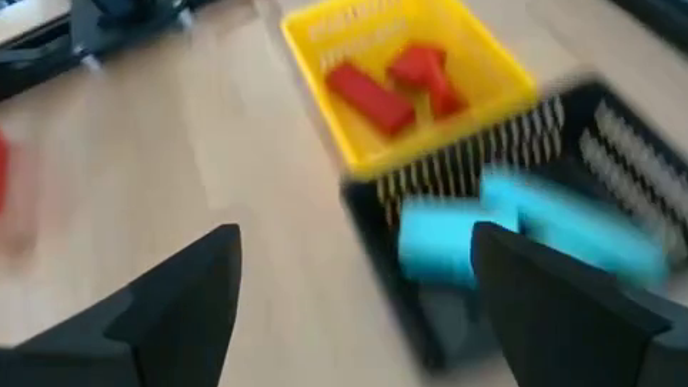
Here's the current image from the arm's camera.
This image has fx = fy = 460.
Looking at the spot at 438,350 and the spot at 247,117, the one further back is the spot at 247,117.
Looking at the spot at 521,199 and the spot at 190,143, the one further back is the spot at 190,143.
Looking at the black basket at pixel 663,197 and the spot at 157,316, the one further back is the black basket at pixel 663,197.
The distance separating the black basket at pixel 663,197 and the spot at 190,143 is roughly 309 mm.
